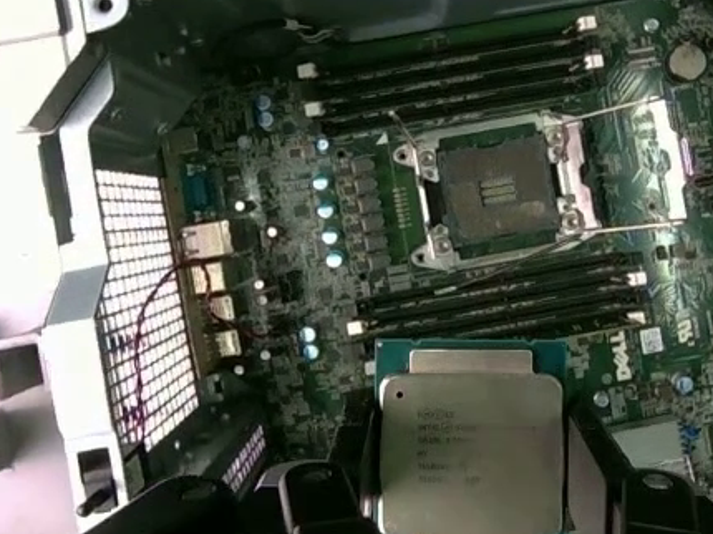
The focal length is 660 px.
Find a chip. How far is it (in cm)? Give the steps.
Pixel: (496, 188)
Endpoints: (442, 200), (552, 181)
Size in the image = √((552 - 442)² + (200 - 181)²) = 112 px
True size ≈ 5.9 cm
Depth = focal length · true size / size in the image = 660 · 5.9 / 112 = 34.8 cm
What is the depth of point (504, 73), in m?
0.352
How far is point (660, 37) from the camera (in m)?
0.357
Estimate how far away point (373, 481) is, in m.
0.144
